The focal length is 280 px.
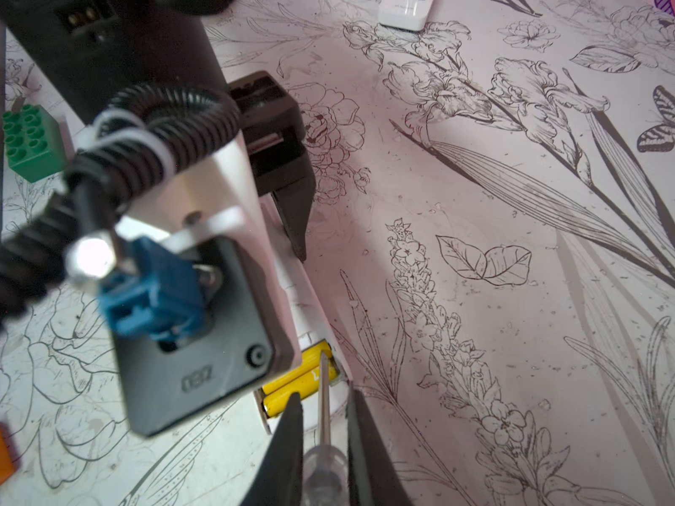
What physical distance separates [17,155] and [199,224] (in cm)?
27.7

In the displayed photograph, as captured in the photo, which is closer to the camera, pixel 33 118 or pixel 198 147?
pixel 198 147

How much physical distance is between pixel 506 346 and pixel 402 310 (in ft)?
0.215

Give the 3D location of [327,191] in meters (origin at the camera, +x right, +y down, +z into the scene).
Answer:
(-0.009, -0.047, 0.232)

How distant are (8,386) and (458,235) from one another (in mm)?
309

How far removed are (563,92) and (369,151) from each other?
20.5 centimetres

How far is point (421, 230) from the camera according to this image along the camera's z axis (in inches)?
8.58

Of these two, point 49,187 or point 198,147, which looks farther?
point 49,187

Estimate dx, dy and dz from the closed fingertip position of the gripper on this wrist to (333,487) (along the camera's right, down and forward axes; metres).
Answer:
(0.005, -0.002, -0.034)

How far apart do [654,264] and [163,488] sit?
33.8 cm

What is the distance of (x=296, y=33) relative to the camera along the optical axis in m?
0.323

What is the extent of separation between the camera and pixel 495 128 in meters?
0.264

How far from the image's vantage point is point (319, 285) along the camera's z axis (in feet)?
0.648

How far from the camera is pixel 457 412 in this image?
0.169m

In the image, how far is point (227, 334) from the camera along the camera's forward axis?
0.057m

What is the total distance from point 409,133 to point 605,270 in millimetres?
173

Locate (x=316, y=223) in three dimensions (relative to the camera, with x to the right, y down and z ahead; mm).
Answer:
(-17, -21, 219)

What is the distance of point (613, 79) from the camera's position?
0.966 feet

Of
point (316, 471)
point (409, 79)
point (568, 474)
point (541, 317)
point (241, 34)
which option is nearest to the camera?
point (316, 471)

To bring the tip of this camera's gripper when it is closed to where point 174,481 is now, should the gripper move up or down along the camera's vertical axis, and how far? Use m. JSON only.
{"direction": "down", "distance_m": 0.066}

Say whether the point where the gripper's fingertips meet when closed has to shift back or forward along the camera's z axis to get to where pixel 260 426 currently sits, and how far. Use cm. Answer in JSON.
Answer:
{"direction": "forward", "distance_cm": 6.7}

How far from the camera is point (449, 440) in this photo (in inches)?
6.43

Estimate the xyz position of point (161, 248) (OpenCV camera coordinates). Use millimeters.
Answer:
(-31, -1, 49)

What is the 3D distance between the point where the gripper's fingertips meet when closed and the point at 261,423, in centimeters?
8.8

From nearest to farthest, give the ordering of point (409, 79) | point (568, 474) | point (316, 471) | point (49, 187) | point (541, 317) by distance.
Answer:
1. point (316, 471)
2. point (568, 474)
3. point (541, 317)
4. point (49, 187)
5. point (409, 79)

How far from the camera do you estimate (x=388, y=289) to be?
198 millimetres

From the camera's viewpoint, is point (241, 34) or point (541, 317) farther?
point (241, 34)
